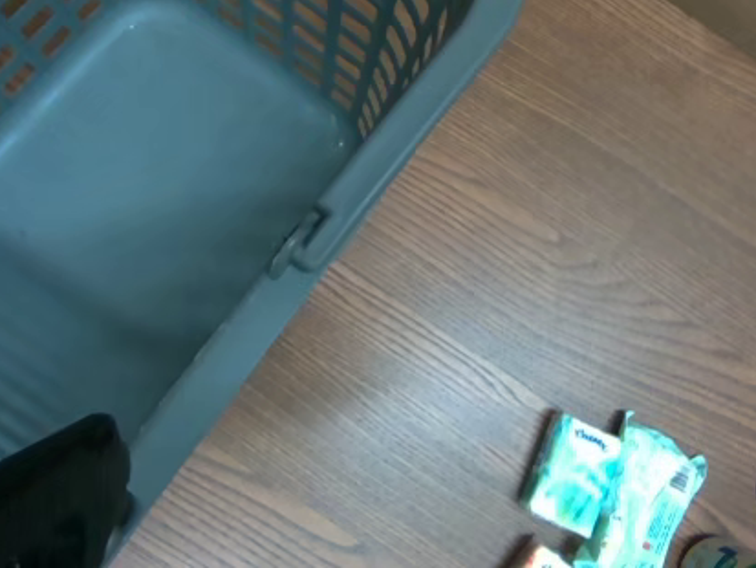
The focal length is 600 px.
Q1. Forward gap along the gripper's axis between gripper tips and the dark plastic basket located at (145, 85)?
(1) 37.7 cm
(2) 73.6 cm
(3) 143.6 cm
(4) 19.3 cm
A1. 1

Q2. How far is the dark plastic basket laterally from where the fingertips are?
(1) 20.4 cm right
(2) 20.4 cm left
A2. 2

